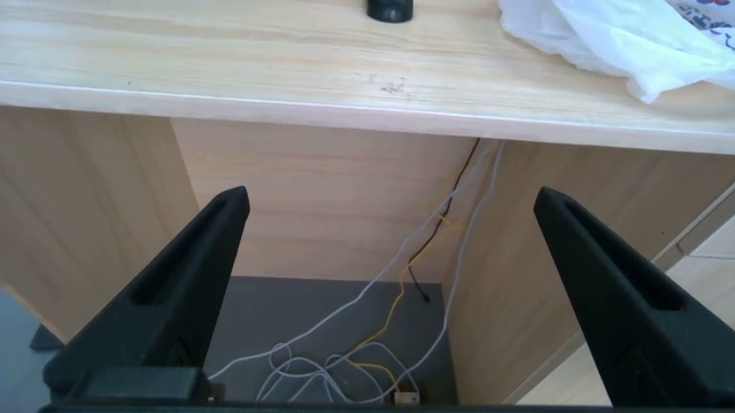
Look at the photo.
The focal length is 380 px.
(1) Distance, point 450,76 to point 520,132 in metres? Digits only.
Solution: 0.079
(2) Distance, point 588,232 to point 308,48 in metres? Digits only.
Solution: 0.301
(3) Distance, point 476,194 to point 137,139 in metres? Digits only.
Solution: 0.750
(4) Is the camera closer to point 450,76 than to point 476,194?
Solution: Yes
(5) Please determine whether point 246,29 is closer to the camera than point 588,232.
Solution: No
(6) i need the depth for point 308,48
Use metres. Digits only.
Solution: 0.339
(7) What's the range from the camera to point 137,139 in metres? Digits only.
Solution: 0.695
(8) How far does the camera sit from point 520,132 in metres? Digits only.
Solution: 0.314
